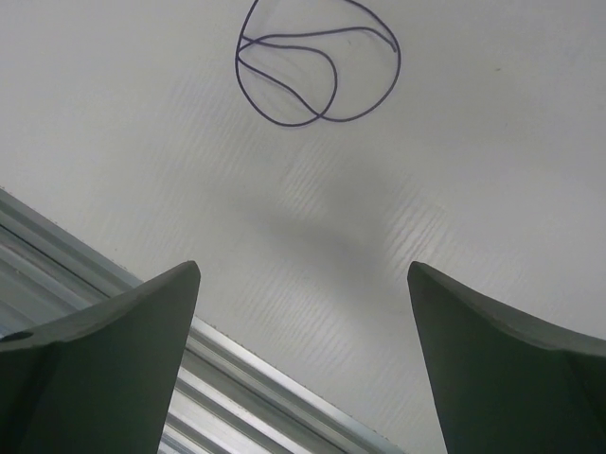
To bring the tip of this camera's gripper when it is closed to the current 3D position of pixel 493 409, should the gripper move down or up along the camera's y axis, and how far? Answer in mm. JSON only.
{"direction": "down", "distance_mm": 25}

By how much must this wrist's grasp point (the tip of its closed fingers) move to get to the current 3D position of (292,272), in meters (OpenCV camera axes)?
(-0.010, 0.017, 0.121)

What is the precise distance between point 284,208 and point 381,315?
104 millimetres

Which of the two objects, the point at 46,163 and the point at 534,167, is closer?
the point at 534,167

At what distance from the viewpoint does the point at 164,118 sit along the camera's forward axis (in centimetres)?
27.0

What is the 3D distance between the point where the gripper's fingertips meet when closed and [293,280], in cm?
12.4

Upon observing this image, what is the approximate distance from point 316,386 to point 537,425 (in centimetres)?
22.6

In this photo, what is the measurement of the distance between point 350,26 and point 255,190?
13.2cm

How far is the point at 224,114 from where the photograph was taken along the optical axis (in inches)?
10.50

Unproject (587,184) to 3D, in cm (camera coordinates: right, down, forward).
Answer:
(19.2, -2.7, 25.3)

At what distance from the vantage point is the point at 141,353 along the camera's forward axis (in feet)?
0.328

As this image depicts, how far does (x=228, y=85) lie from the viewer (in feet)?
0.870

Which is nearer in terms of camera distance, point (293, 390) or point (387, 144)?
point (387, 144)

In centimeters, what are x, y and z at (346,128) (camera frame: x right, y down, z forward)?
(2.7, -6.8, 26.1)

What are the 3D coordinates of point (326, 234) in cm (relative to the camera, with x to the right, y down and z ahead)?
(1.4, 0.6, 26.7)

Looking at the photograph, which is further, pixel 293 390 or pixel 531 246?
pixel 293 390

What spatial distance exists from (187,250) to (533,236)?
0.248 metres

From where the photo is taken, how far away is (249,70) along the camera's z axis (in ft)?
0.865

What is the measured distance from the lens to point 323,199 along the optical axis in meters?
0.265

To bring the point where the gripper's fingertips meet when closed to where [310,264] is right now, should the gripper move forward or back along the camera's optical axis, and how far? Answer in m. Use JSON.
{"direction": "forward", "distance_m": 0.120}

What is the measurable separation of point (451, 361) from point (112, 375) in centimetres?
9.1

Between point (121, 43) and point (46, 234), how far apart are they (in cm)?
15.6

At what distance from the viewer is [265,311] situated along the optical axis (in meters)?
0.275

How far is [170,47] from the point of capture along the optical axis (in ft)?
0.874

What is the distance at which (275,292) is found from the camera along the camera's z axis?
0.273 meters
